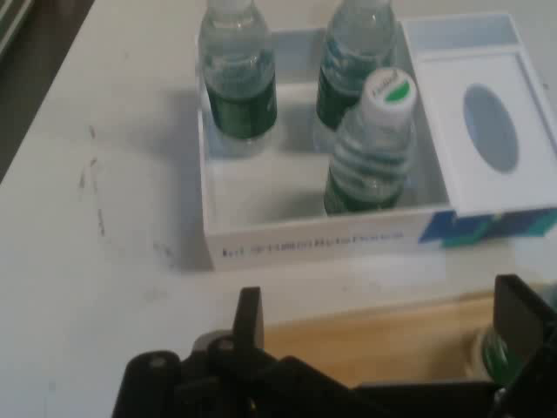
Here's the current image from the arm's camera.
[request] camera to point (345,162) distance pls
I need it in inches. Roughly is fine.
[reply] approx. 14in
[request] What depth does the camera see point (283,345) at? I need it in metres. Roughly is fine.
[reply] approx. 0.43m
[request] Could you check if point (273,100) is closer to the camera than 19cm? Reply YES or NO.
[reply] NO
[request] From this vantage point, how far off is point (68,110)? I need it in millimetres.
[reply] approx. 528mm
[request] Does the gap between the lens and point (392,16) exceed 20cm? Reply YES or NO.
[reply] YES
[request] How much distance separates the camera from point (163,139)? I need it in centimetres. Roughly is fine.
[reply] approx. 51cm
